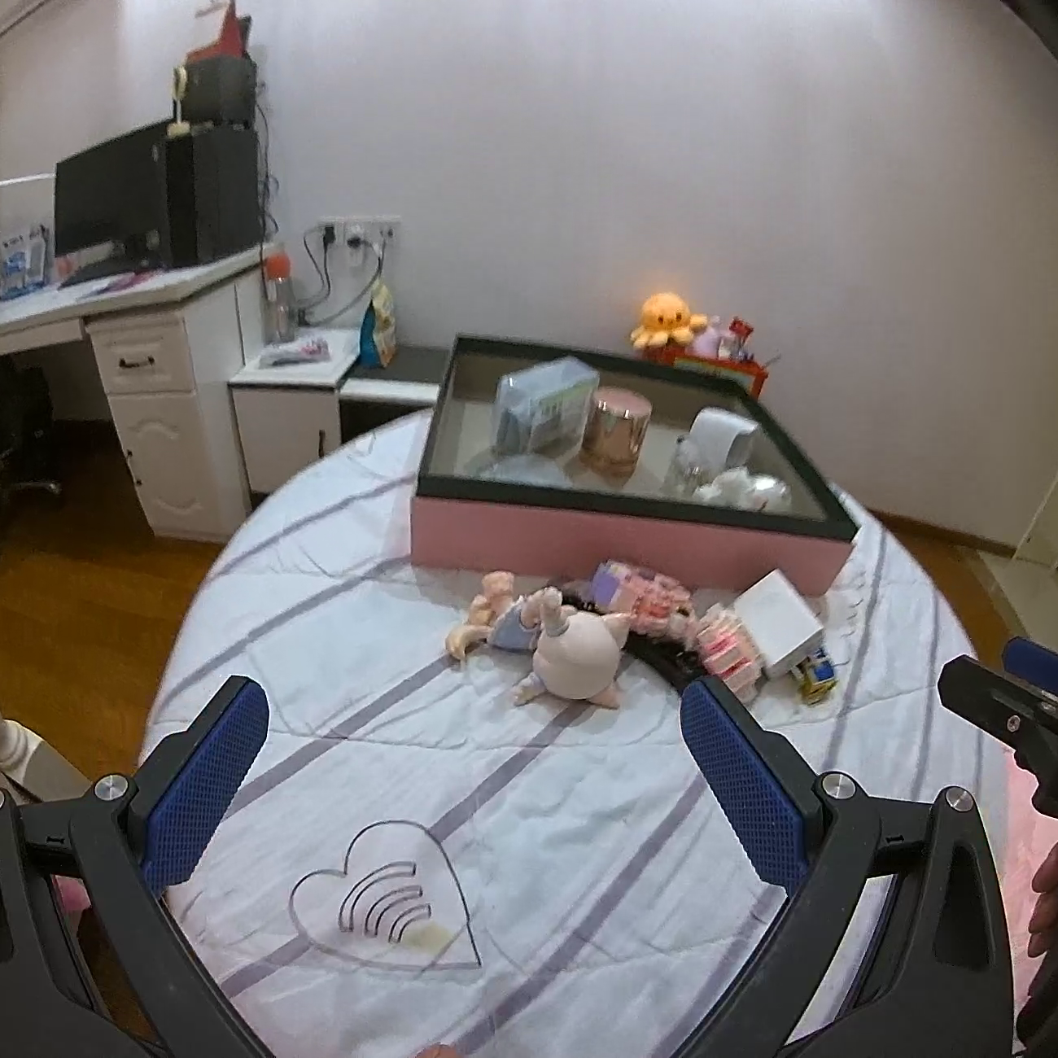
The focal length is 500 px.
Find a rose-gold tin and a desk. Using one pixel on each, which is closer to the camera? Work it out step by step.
Rose-gold tin: at (614, 432), depth ~ 34.5 cm
Desk: at (100, 302), depth ~ 82.1 cm
Compare the depths: 34.5 < 82.1
Answer: rose-gold tin
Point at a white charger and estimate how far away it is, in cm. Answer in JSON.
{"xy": [780, 623], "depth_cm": 23.0}
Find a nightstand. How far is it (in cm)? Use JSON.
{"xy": [295, 383], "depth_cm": 111.6}
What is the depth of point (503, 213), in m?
1.160
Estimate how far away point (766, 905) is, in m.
0.136
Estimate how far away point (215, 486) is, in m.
1.158
